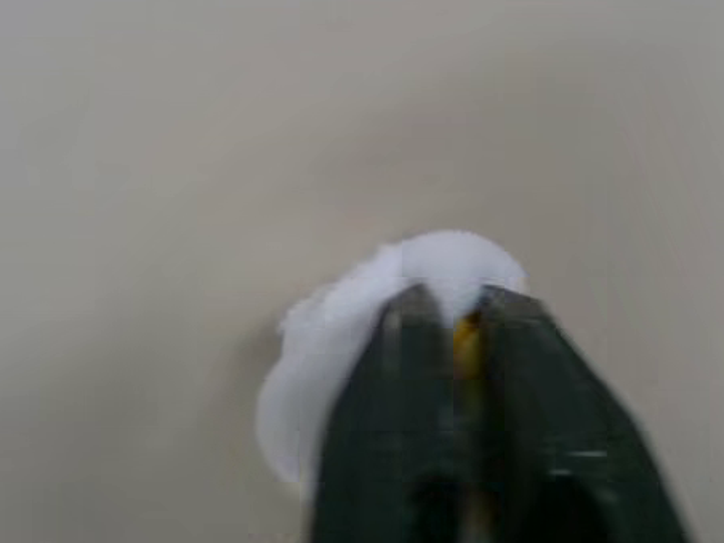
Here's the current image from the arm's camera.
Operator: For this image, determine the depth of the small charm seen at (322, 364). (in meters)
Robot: Roughly 0.098 m
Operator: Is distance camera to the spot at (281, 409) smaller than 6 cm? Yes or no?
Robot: No
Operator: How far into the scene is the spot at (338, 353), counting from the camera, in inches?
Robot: Roughly 3.8 in
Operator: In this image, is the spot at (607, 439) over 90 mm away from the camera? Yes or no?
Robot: No
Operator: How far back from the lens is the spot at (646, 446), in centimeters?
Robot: Roughly 6.8 cm
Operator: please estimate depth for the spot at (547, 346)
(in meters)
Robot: Roughly 0.077 m
